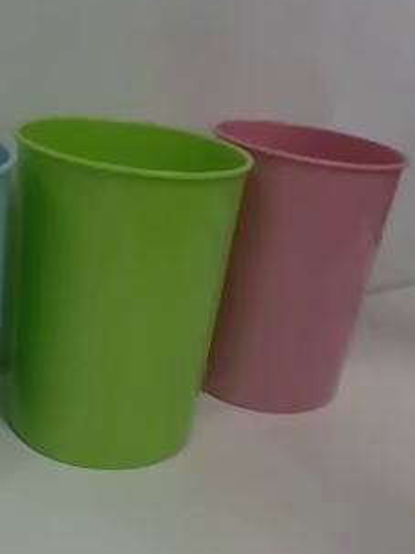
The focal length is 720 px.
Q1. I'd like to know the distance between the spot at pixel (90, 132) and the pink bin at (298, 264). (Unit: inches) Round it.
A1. 8

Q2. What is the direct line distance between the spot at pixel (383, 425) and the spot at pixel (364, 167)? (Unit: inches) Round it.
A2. 9

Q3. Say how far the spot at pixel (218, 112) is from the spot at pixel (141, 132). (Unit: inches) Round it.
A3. 5

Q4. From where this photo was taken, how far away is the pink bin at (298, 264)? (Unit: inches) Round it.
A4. 22

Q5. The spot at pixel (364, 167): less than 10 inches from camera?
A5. Nope

